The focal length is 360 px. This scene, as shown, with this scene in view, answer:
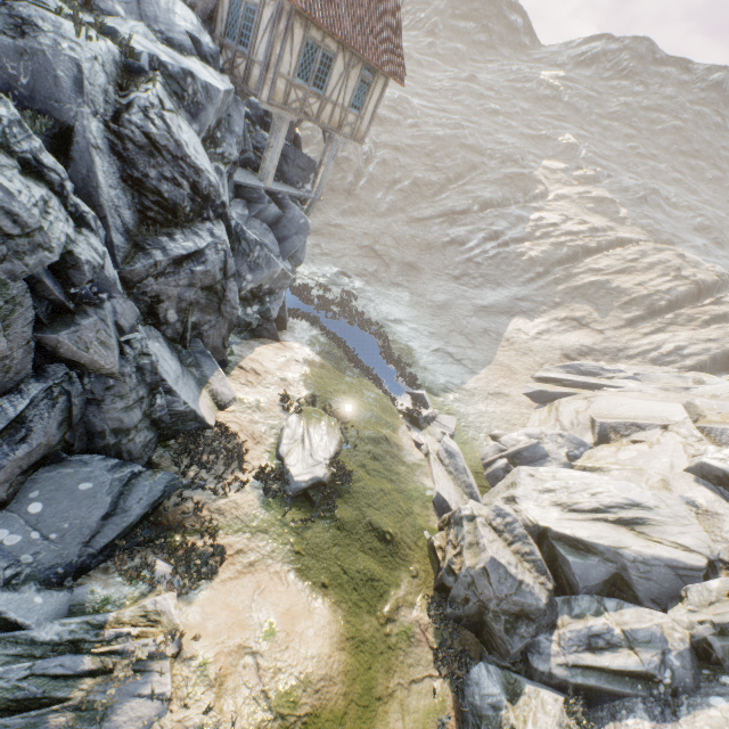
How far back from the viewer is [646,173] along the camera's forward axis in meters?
61.2

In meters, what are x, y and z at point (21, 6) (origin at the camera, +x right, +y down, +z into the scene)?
(-6.05, -6.31, 6.42)

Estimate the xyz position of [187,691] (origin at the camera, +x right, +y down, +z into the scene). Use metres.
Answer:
(-2.98, 5.51, 6.13)

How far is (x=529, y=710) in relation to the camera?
825 cm

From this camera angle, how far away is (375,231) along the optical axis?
34.5 m

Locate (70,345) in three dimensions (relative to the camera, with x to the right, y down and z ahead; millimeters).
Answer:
(-4894, -312, 6059)

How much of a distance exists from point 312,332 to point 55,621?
52.8 ft

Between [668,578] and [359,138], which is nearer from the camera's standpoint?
[668,578]

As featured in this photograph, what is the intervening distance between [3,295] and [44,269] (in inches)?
32.6

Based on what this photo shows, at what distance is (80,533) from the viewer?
6.79 metres

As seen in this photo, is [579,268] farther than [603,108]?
No

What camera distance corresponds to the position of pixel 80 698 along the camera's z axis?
5.39 m

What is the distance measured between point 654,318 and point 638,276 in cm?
561

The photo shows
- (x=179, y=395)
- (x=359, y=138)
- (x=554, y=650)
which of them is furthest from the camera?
(x=359, y=138)

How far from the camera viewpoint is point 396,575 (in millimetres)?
10766

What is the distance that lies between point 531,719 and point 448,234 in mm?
35534

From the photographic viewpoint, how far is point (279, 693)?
22.3 feet

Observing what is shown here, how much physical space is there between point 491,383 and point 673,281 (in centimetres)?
2514

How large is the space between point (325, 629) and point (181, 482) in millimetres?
4754

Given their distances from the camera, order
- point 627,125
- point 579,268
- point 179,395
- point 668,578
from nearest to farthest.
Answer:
point 179,395, point 668,578, point 579,268, point 627,125

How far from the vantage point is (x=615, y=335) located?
29.8 metres

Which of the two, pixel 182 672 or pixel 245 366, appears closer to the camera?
pixel 182 672

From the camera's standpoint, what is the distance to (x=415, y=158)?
145ft
